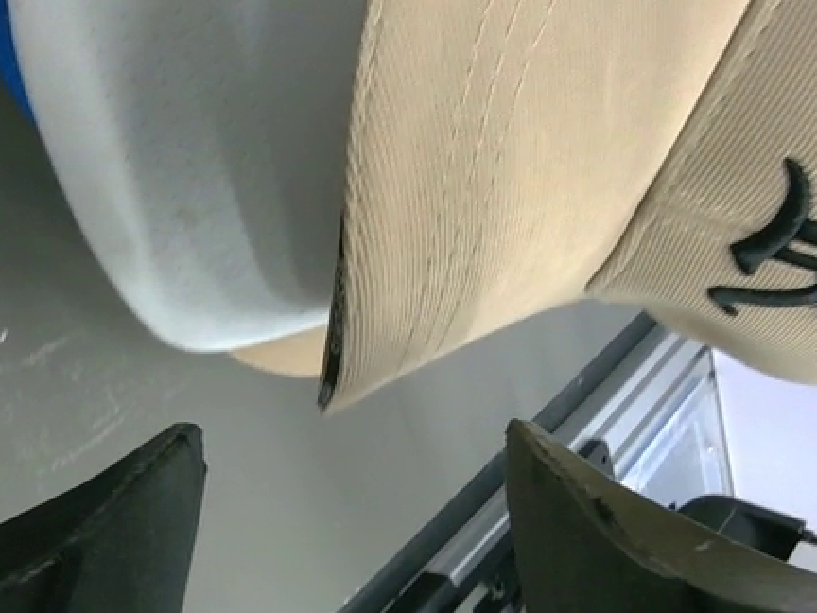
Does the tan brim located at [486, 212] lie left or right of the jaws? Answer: right
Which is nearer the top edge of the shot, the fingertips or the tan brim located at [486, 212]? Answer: the tan brim located at [486, 212]
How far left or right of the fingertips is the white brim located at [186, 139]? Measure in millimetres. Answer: left by 37 millimeters
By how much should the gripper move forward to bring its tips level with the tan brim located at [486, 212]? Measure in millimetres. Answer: ~22 millimeters
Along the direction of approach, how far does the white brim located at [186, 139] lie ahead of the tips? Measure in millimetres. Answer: ~59 millimeters
